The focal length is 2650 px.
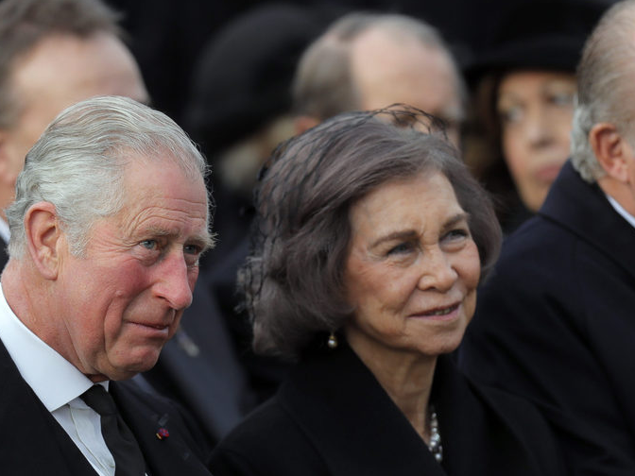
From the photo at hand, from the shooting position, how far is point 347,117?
705cm

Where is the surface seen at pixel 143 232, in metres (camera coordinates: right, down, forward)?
(-0.36, -0.01, 5.50)

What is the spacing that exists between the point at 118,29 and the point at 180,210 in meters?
3.52

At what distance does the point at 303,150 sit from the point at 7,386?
1.67 meters

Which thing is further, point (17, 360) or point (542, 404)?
point (542, 404)

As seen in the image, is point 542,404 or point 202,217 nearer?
point 202,217

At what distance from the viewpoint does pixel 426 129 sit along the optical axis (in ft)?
25.3

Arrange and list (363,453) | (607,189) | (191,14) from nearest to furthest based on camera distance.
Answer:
(363,453), (607,189), (191,14)

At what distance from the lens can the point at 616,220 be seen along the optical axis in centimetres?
781

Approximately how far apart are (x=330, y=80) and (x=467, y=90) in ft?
2.39

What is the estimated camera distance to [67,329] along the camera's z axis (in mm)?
5563

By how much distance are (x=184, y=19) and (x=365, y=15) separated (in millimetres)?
4908

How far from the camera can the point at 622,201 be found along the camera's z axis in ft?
25.9

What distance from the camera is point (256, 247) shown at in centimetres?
717

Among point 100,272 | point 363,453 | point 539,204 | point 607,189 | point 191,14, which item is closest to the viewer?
point 100,272

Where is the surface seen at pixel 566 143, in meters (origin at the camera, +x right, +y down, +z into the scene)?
(0.95, -0.36, 10.12)

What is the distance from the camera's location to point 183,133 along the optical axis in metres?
5.84

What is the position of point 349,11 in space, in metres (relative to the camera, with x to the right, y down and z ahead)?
(0.16, -1.14, 13.37)

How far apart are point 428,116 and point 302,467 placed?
4.16 ft

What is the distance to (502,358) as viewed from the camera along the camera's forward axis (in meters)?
7.63

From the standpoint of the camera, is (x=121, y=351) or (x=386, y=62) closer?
(x=121, y=351)

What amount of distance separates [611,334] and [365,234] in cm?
105

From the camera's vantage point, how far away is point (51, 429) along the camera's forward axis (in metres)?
5.41
